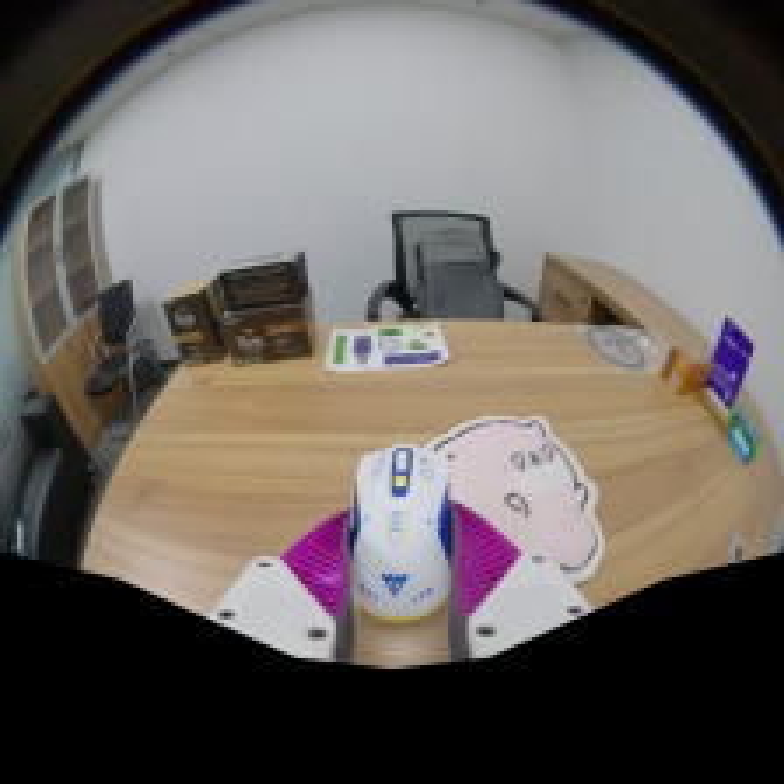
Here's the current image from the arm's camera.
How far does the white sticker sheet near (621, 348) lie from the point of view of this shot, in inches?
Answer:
21.2
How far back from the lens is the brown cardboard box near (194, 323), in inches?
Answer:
17.9
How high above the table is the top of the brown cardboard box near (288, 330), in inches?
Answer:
3.6
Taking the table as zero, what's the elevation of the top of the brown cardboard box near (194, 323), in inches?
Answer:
5.8
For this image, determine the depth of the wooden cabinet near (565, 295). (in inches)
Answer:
43.9
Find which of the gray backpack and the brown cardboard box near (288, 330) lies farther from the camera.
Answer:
gray backpack
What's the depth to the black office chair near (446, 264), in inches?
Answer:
43.0
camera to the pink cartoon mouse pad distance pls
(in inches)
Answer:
12.3
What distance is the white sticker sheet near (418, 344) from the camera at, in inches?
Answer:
20.9
